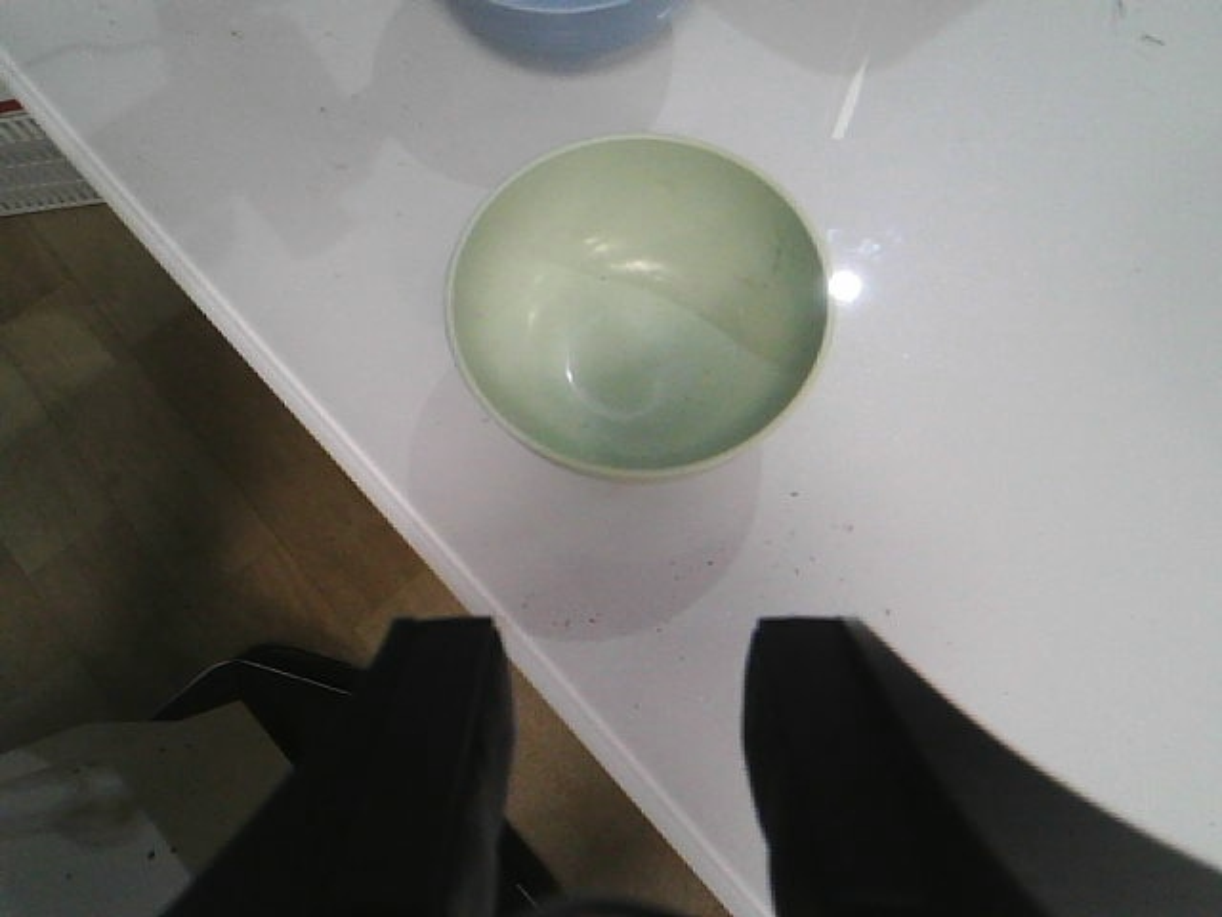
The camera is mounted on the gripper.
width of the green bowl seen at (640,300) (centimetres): 13
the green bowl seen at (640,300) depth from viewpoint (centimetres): 37
